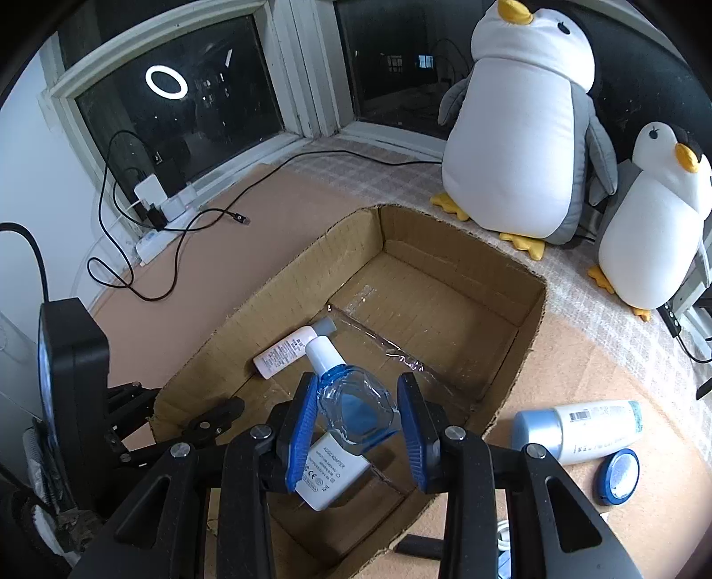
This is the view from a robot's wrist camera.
Q1. Camera-to-point (256,122) range? Tell me briefly.
A1. Roughly 450 millimetres from the viewpoint.

Q2. Please determine whether point (221,365) is closer to the camera than point (412,425). Write 1 for yes and 0 for no.
A2. 0

Q3. Depth ordering question: point (436,227) in front of point (169,391) relative to the camera? Write 1 for yes and 0 for no.
A3. 0

